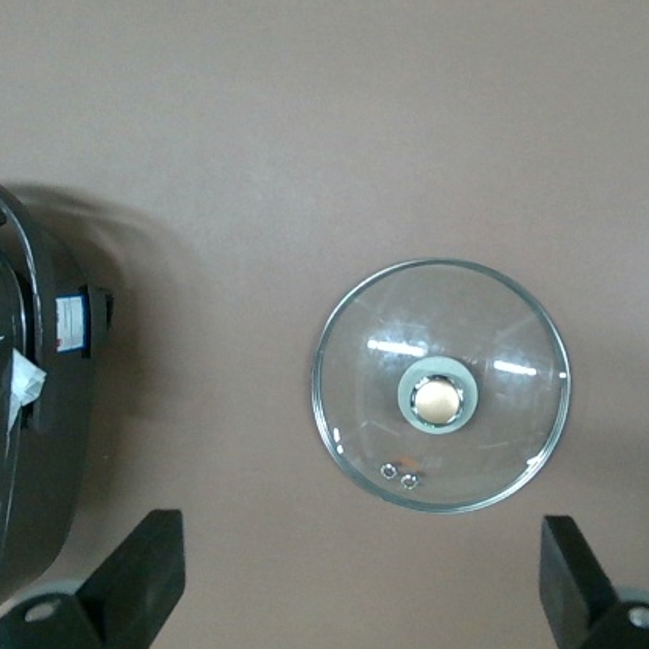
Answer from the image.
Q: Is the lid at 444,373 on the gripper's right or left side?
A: Right.
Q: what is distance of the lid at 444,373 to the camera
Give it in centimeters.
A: About 52.6 cm.
